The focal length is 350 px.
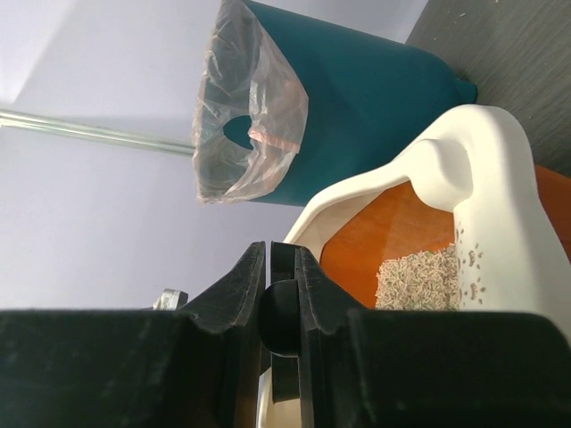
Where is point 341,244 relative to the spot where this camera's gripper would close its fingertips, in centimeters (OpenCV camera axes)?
(7.4, 2.3, 31.2)

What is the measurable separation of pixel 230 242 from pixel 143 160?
0.336 metres

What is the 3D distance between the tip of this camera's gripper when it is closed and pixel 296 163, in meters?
0.196

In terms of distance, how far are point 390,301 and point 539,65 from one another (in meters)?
0.302

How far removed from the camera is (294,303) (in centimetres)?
10.2

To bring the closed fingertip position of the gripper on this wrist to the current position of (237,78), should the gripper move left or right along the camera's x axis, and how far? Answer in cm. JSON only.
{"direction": "left", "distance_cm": 4.0}

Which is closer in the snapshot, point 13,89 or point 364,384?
point 364,384

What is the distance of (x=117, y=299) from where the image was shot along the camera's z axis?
2.629 feet

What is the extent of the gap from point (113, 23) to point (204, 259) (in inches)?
21.19

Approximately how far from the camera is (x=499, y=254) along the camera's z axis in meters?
0.149

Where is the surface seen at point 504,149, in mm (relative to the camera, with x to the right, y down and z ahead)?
(100, -30, 159)

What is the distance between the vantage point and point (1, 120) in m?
0.905

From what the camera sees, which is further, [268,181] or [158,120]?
[158,120]

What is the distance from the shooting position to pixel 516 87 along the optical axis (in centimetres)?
30.9

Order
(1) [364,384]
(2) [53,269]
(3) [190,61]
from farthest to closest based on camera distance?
(2) [53,269], (3) [190,61], (1) [364,384]

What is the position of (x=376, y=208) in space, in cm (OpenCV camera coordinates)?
(8.2, -0.5, 31.8)

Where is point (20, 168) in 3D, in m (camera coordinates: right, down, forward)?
(-0.679, -0.116, 0.879)

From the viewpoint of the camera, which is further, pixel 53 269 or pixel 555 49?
pixel 53 269

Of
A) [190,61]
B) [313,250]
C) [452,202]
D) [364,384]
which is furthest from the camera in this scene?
[190,61]

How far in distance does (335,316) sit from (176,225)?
87.4cm

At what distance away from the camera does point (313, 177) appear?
1.157 feet

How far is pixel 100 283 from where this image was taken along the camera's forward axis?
80.9 cm

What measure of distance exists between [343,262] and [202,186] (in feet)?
0.789

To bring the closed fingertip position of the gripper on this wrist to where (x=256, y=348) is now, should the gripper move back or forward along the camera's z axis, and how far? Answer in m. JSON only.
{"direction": "back", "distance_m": 0.051}

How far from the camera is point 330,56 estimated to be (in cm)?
33.3

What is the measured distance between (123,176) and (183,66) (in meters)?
0.358

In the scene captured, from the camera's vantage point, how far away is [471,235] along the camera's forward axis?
17.1 centimetres
